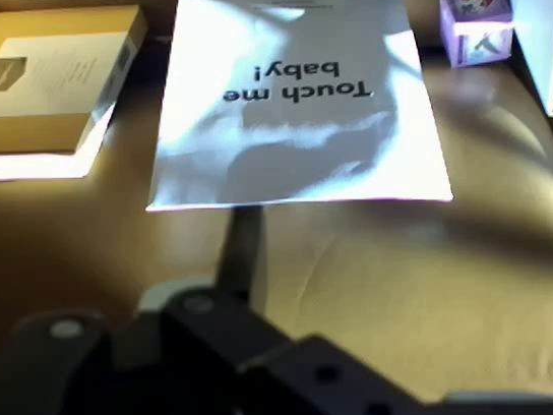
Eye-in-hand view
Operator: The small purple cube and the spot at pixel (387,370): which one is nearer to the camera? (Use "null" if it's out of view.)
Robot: The spot at pixel (387,370).
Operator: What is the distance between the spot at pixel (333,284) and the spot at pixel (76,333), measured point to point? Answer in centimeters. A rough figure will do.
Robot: 45 cm.
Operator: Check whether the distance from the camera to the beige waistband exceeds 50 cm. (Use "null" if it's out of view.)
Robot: null
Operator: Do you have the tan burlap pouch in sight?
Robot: No.
